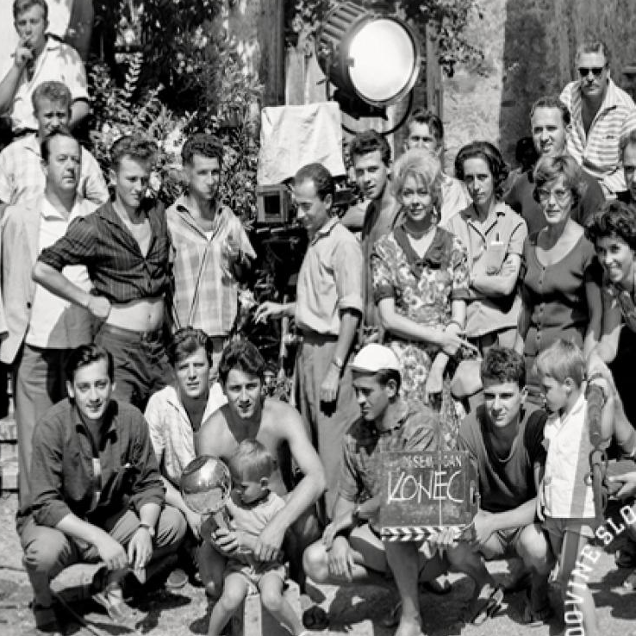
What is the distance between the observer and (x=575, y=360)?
5553 mm

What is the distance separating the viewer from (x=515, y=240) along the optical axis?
656 cm

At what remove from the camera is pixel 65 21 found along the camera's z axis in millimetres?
10467

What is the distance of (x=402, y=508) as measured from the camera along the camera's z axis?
5489 mm

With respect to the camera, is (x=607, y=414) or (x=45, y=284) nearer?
(x=607, y=414)

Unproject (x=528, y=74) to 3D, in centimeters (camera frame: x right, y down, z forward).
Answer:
(257, -297, 1810)

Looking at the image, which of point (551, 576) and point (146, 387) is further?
point (146, 387)

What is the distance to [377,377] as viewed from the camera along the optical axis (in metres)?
5.72

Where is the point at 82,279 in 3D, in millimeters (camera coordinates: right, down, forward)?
(-1127, -184, 7157)

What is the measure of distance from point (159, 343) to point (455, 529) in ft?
6.47

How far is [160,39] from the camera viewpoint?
10.4 meters

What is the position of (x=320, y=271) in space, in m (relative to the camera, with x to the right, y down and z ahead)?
(0.01, -0.21, 6.60)

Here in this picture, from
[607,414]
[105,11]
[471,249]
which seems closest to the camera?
[607,414]

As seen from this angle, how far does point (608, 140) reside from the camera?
25.4 feet

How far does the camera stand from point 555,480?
5.52m

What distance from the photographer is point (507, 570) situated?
6.23m

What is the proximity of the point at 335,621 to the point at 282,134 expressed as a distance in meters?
3.94

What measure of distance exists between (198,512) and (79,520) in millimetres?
567

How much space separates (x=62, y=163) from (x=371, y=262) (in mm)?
1572

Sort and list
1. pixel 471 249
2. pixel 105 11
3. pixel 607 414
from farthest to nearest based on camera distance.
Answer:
pixel 105 11 > pixel 471 249 > pixel 607 414

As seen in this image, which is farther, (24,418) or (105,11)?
(105,11)

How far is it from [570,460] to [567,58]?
444 inches

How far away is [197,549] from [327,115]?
3.64m
